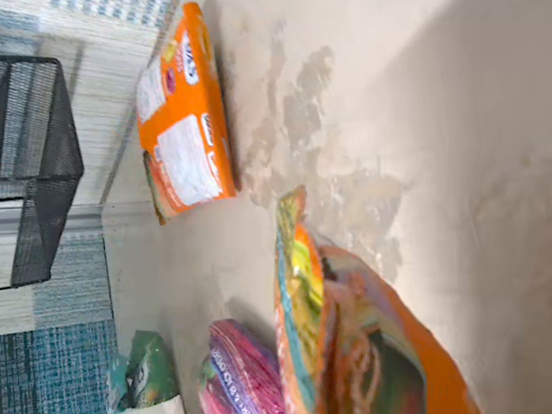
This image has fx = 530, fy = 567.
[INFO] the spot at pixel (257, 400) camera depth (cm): 30.5
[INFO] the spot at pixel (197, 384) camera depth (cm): 49.3
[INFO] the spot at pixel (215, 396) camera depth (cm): 34.1
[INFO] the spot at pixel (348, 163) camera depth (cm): 26.9
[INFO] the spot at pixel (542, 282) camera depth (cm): 17.0
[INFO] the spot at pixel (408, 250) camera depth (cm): 23.1
